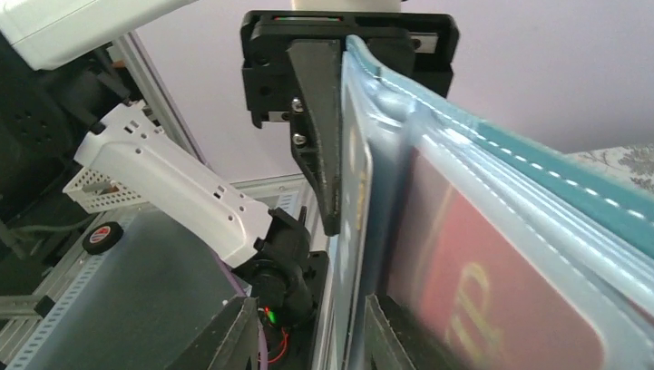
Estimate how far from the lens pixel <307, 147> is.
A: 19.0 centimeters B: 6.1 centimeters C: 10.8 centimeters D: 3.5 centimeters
A
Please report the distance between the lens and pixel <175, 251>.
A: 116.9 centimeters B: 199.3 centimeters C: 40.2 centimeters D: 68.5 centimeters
D
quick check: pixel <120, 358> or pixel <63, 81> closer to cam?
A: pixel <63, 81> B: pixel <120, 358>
A
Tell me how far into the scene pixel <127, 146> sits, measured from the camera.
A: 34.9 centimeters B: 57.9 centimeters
A
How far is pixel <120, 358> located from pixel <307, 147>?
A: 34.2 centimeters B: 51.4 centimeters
B
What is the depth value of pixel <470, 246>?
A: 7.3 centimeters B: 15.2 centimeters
A
